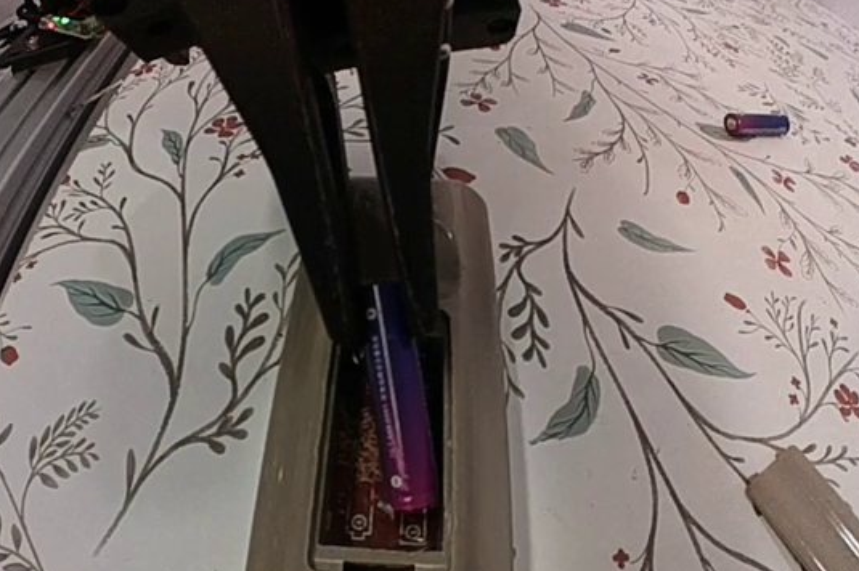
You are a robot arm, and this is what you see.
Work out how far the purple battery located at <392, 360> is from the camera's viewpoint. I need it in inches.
Maybe 4.1 in.
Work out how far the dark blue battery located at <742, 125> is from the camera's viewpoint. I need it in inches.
Maybe 7.7 in.
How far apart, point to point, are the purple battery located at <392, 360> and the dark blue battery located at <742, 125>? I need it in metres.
The distance is about 0.218 m.
